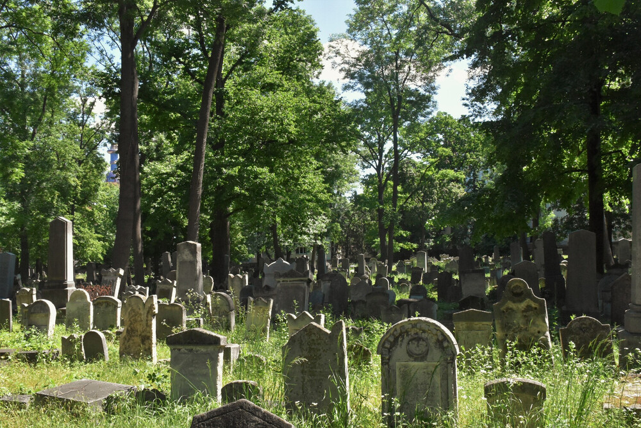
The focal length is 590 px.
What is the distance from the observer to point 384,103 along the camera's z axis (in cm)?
3281

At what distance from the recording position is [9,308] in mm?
11859

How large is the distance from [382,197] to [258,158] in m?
13.1

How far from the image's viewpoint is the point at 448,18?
66.9 feet

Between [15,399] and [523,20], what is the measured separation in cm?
1451

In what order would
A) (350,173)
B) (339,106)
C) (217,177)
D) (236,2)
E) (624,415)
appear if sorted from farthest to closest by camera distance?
(350,173), (339,106), (217,177), (236,2), (624,415)

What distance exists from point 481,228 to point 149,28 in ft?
39.1

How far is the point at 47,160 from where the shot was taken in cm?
2794

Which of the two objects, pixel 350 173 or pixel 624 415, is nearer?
pixel 624 415

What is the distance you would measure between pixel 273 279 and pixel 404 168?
989 inches

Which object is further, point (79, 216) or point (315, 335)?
point (79, 216)

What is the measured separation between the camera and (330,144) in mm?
27406

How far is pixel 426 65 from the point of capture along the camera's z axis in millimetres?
29359

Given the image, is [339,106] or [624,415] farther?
[339,106]

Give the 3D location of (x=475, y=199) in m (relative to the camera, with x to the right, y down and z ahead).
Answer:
(4.29, -0.41, 16.27)

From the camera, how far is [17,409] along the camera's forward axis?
6.07m

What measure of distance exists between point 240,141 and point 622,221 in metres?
17.5

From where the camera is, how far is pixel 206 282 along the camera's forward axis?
17141 millimetres

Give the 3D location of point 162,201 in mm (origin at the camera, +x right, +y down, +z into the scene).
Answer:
(-5934, -481, 22141)

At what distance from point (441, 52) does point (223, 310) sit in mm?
17562

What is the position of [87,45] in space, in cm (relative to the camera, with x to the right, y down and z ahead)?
(-805, -580, 2038)

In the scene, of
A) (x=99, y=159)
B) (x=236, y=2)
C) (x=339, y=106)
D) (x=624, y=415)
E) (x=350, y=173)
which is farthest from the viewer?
(x=350, y=173)

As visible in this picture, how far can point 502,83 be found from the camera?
53.3 ft
